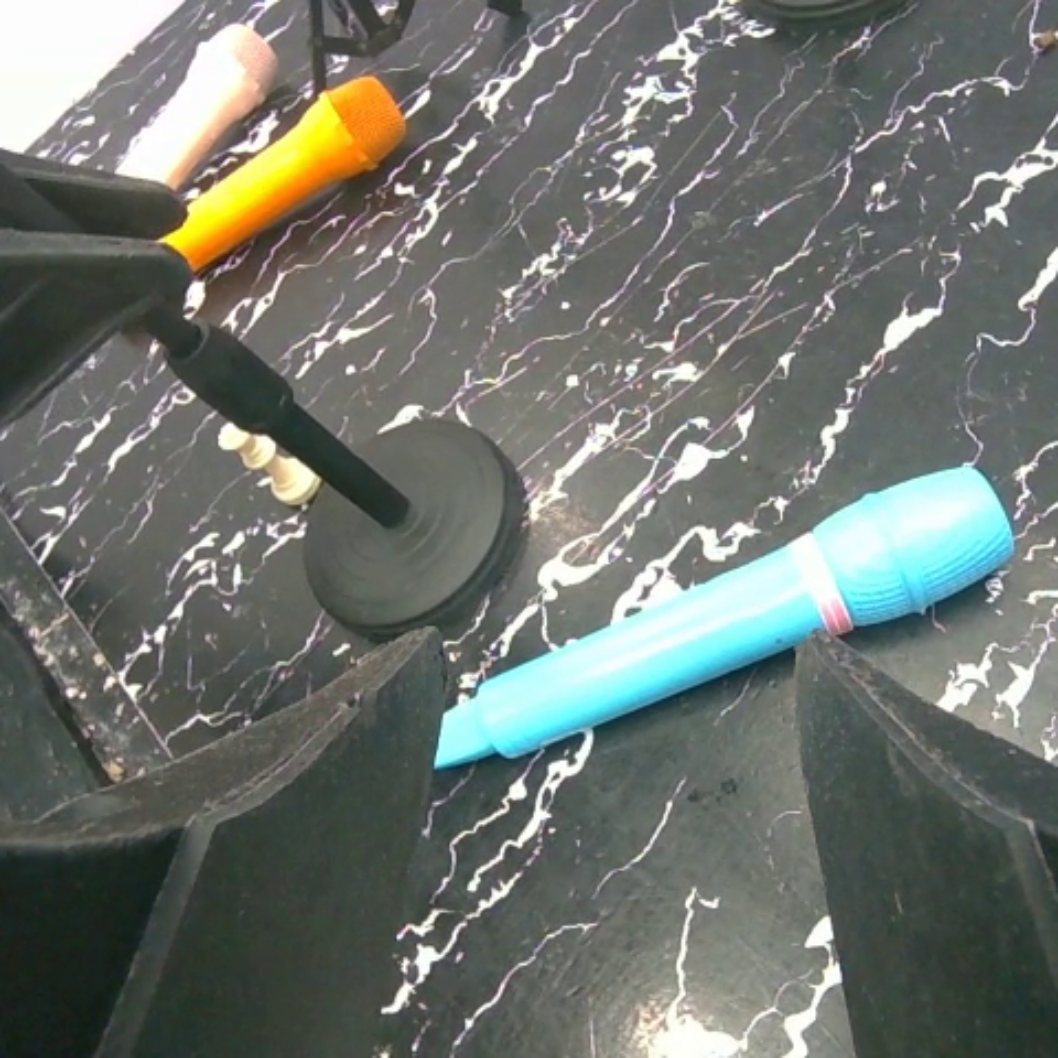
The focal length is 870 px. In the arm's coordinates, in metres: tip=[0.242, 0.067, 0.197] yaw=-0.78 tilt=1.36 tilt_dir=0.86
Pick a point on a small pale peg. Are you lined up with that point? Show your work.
Small pale peg: pixel (261, 459)
Going straight down, the gripper lands at: (775, 827)
Offset right in the picture ≈ -0.227 m
Offset up in the picture ≈ 0.176 m
Picture right, in the arm's axes = (cos(yaw), sin(yaw)) = (cos(-0.78), sin(-0.78)) = (0.711, -0.703)
Picture up, in the arm's axes = (-sin(yaw), cos(yaw)) = (0.703, 0.711)
Move = offset right * picture right + offset up * picture up = -0.227 * (0.711, -0.703) + 0.176 * (0.703, 0.711) = (-0.038, 0.285) m
New position = tip + move = (0.242, 0.067) + (-0.038, 0.285) = (0.204, 0.352) m
Distance to move = sqrt((-0.038)^2 + 0.285^2) = 0.288 m
Lined up (within 0.02 m)? 0.288 >= 0.02, so no
